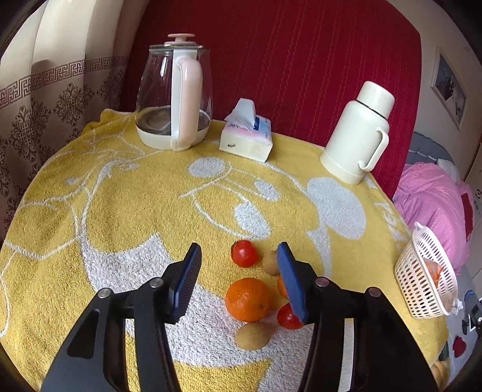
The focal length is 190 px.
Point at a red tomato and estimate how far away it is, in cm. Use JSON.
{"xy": [245, 256], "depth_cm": 17.1}
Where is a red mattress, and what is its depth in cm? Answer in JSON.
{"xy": [302, 59], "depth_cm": 65.2}
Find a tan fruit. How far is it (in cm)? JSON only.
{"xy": [270, 264], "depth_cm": 17.2}
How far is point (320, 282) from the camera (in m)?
0.07
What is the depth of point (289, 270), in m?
0.09
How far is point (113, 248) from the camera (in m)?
0.15
